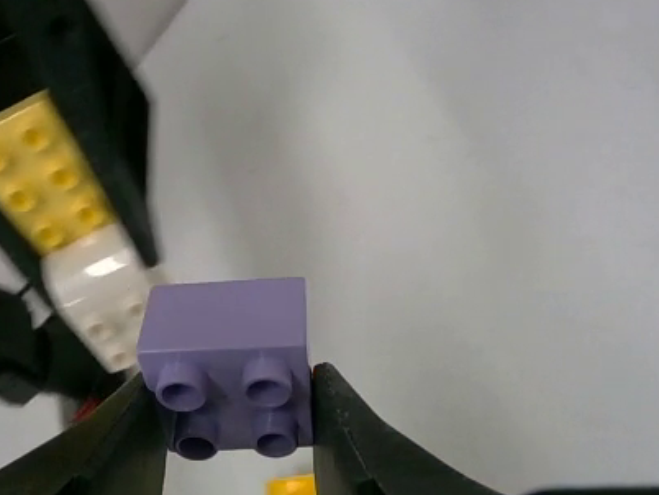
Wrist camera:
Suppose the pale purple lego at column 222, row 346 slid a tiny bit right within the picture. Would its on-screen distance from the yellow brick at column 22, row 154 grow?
Yes.

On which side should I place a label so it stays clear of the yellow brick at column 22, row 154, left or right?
Right.

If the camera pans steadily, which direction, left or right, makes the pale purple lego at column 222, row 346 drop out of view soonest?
Right.

